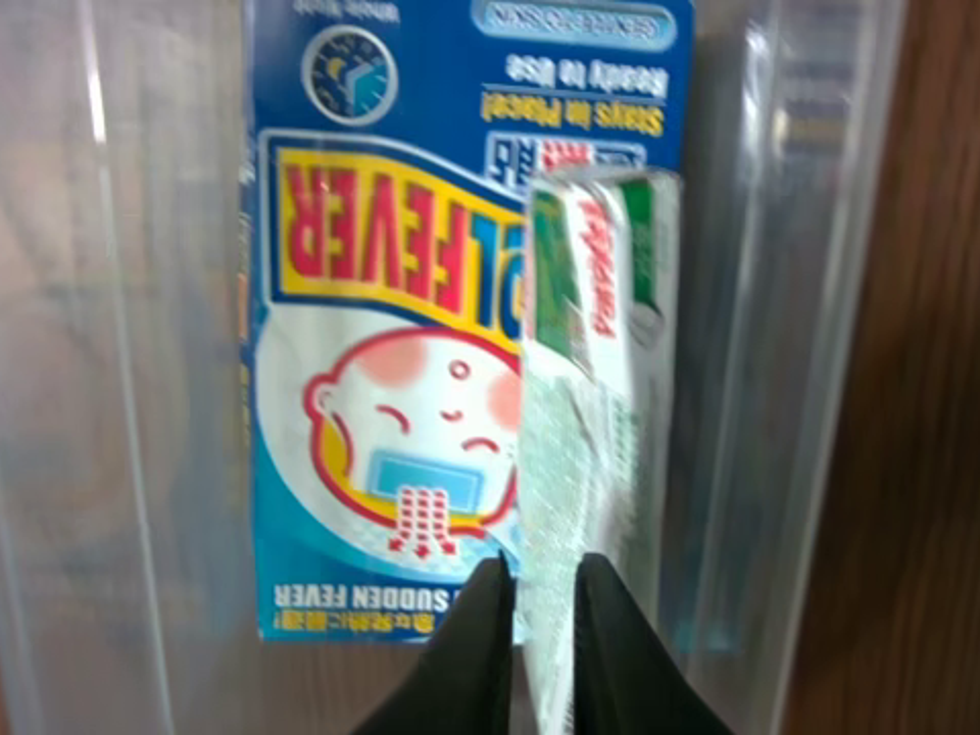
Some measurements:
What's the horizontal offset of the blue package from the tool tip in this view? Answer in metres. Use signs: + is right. -0.027
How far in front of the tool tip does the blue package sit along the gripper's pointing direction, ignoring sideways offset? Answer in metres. 0.091
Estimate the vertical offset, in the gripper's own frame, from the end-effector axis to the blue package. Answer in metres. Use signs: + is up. +0.064
